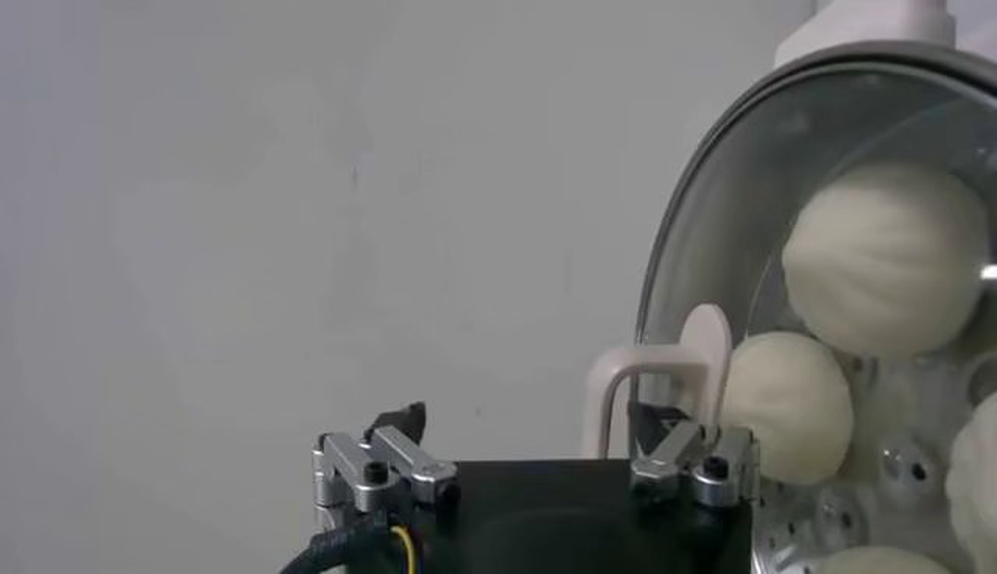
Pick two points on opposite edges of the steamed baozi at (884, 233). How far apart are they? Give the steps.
Real size ≈ 7.3 cm
Endpoints: (884, 166), (884, 356)
Size in pixels = 356 − 166 = 190 px
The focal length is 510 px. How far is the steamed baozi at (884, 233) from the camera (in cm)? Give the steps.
Depth = focal length × real size / size in pixels = 510 × 7.3 / 190 = 19.6 cm
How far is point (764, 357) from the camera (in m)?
0.26
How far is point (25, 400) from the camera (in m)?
0.50
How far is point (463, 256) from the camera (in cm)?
51.0
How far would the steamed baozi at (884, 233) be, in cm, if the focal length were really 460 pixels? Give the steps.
Depth = focal length × real size / size in pixels = 460 × 7.3 / 190 = 17.7 cm
